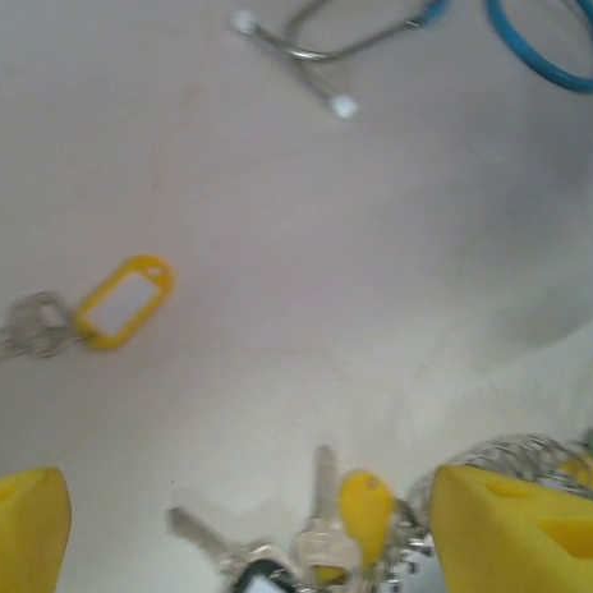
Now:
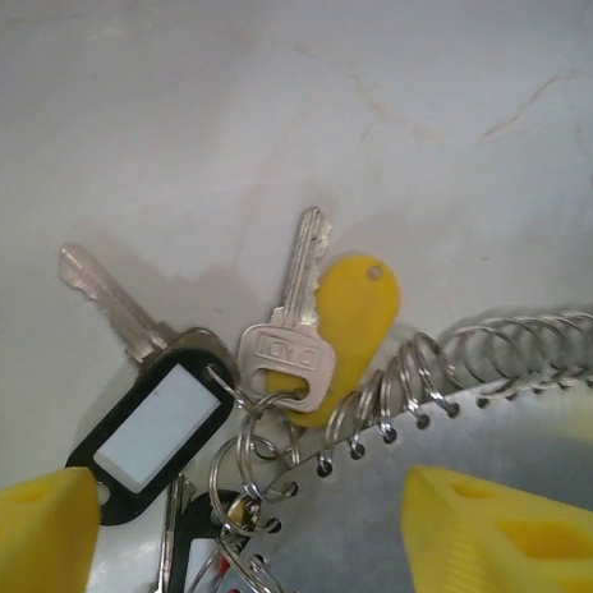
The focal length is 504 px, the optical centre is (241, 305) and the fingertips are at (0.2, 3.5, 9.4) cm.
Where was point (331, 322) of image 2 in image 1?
[352, 524]
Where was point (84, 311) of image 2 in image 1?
[187, 549]
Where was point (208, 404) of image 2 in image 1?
out of view
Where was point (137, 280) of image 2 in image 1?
[218, 520]
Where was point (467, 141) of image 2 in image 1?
[406, 382]
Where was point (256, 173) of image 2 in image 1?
[281, 433]
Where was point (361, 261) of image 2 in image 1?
[361, 477]
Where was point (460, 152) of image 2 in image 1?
[404, 391]
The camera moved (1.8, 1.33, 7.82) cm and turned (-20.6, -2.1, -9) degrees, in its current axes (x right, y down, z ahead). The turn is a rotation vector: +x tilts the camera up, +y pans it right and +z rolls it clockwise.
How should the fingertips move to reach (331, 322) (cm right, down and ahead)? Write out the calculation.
Same point in image 1: (352, 524)
Lens distortion: small
Without the rotation = (352, 524) rotated by (20.6, 2.1, 9) degrees = (342, 346)
Parallax in y = 346 − 322 = 24 px
Pixels from centre = 346 − 305 = 41 px
Depth = (focal length × move down − pixels from centre × move ahead) / parallax = (504 × 1.33 − 41 × 7.82) / 24 = (670.32 − 320.62) / 24 = 349.7 / 24 = 14.6 cm
Right of the camera = (x − centre x) × depth / focal length = (331 − 241) × 14.6 / 504 = 2.6 cm
Down from the camera = (y − centre y) × depth / focal length = (322 − 305) × 14.6 / 504 = 0.5 cm
Offset = (right, down, depth) − fingertips = (2.6, 0.5, 14.6) − (0.2, 3.5, 9.4) = (2.4, -3.0, 5.2) cm
Between the fingers? no
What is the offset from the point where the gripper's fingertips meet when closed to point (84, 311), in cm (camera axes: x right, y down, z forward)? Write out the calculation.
Same point in image 1: (187, 549)
Lens distortion: small
Without the rotation = (187, 549) rotated by (20.6, 2.1, 9) degrees = (190, 343)
Parallax in x = 190 − 84 = 106 px
Pixels from centre = 190 − 241 = -51 px
Depth = (focal length × move right − pixels from centre × move ahead) / parallax = (504 × 1.8 − (-51) × 7.82) / 106 = (907.2 − (-398.82)) / 106 = 1306.02 / 106 = 12.3 cm
Right of the camera = (x − centre x) × depth / focal length = (84 − 241) × 12.3 / 504 = -3.8 cm
Down from the camera = (y − centre y) × depth / focal length = (311 − 305) × 12.3 / 504 = 0.1 cm
Offset = (right, down, depth) − fingertips = (-3.8, 0.1, 12.3) − (0.2, 3.5, 9.4) = (-4.0, -3.4, 2.9) cm
Between the fingers? no
